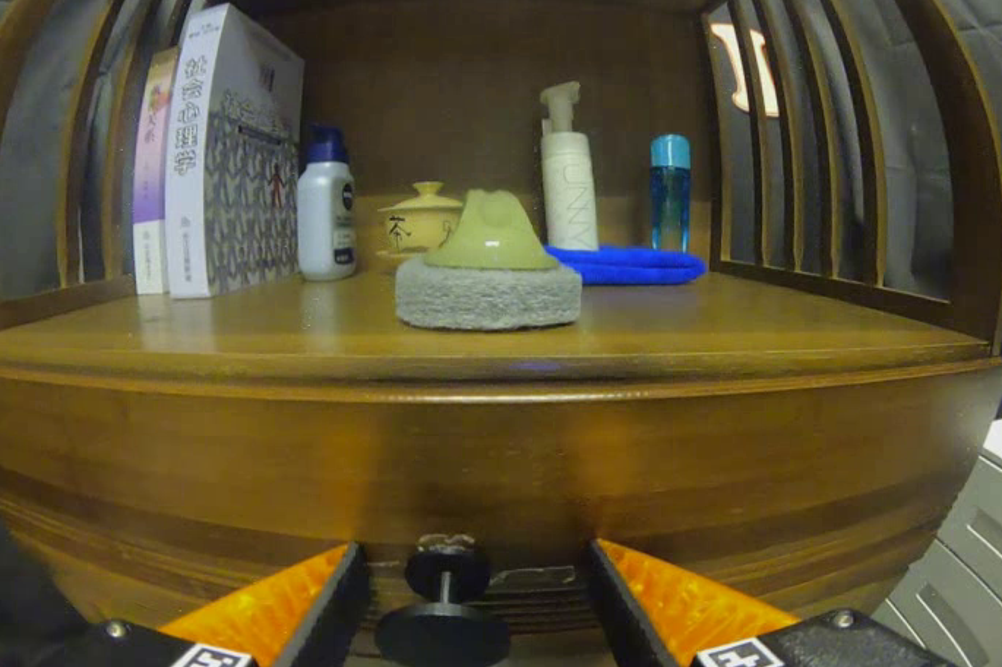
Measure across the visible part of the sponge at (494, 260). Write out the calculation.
Physical size ≈ 5.9 cm
Opposite edges: (407, 260), (558, 260)
Size in pixels = 558 - 407 = 151 px
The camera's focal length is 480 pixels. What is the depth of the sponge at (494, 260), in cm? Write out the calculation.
Depth = focal length × physical size / size in pixels = 480 × 5.9 / 151 = 18.8 cm
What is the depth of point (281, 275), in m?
0.385
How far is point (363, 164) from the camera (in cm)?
44.3
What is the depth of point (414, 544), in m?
0.142
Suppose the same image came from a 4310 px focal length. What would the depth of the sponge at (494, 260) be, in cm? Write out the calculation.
Depth = focal length × physical size / size in pixels = 4310 × 5.9 / 151 = 168.4 cm
